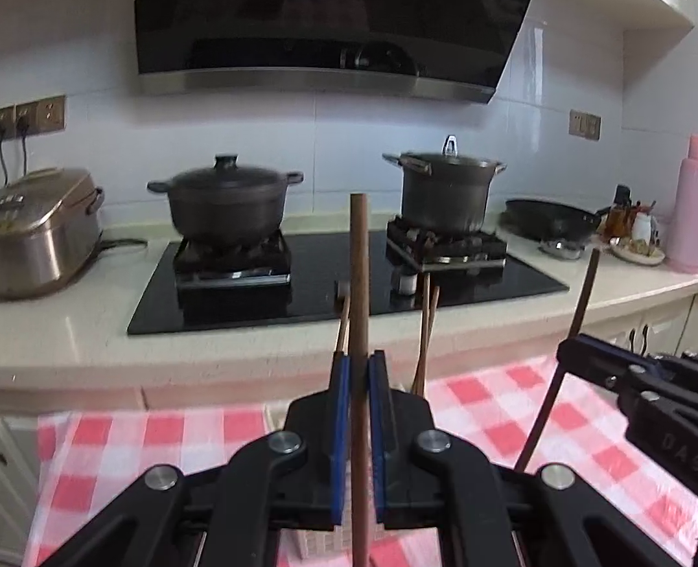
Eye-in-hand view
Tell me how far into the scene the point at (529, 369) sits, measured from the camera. 63.4 centimetres.
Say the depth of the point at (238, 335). 54.9 centimetres.
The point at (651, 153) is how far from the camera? 113.8 centimetres.
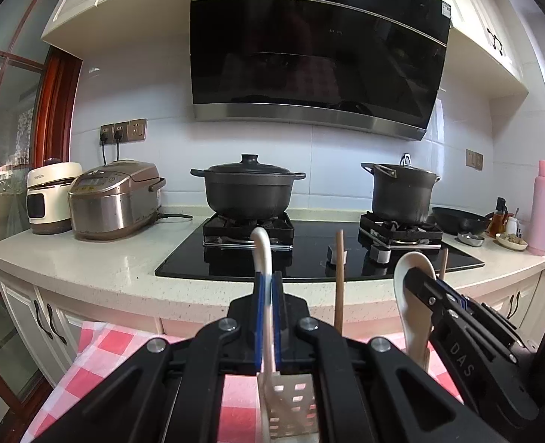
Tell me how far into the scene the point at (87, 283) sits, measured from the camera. 30.8 centimetres.
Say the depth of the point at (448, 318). 8.5 centimetres.
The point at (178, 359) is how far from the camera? 6.4 centimetres.
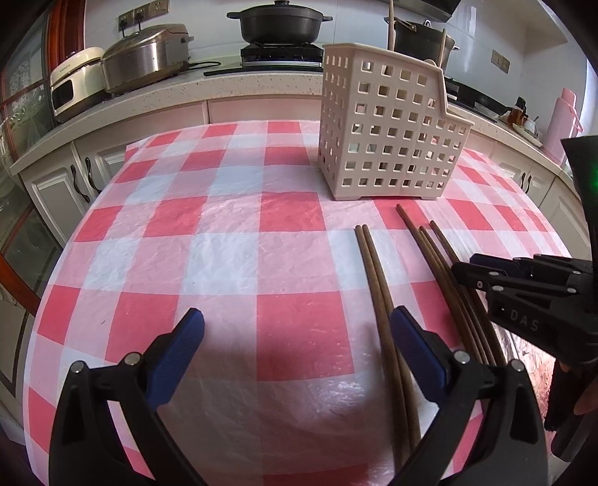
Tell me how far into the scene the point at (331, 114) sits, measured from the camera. 18.9 centimetres.
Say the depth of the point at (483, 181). 31.1 centimetres.
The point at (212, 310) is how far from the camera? 14.1 centimetres.
